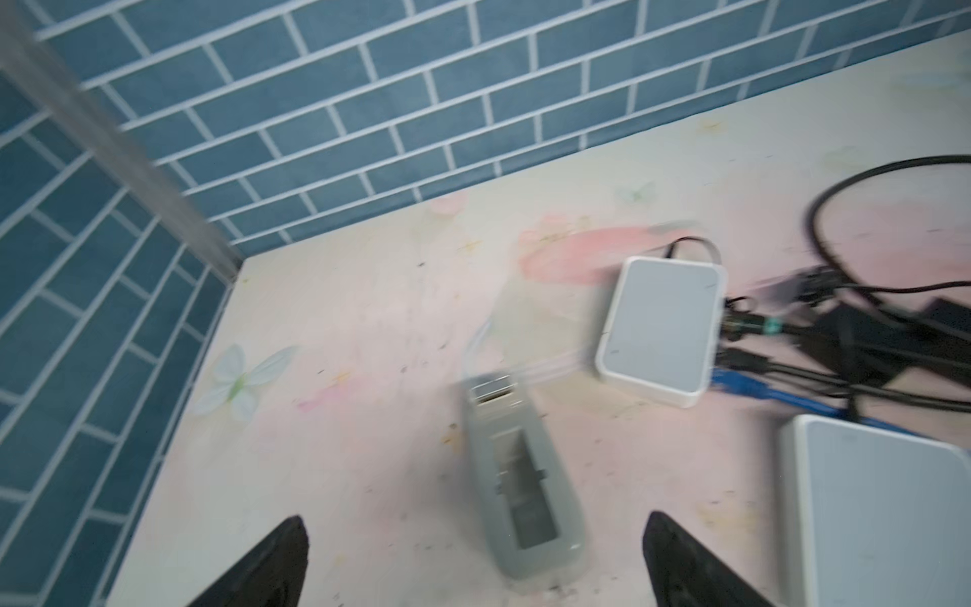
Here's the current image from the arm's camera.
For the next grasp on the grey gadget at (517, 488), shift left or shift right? right
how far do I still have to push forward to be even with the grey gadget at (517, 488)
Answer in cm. 7.7
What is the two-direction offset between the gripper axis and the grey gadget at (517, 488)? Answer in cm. right: 2.8; down: 7.7
